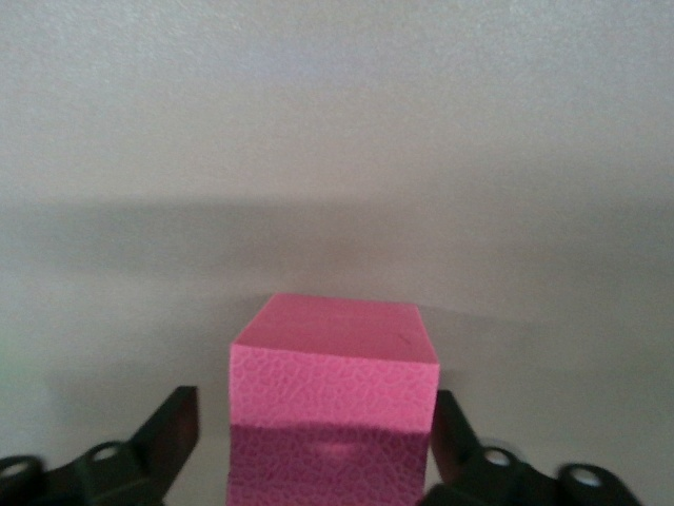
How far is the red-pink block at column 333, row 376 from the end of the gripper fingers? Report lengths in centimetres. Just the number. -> 5.6
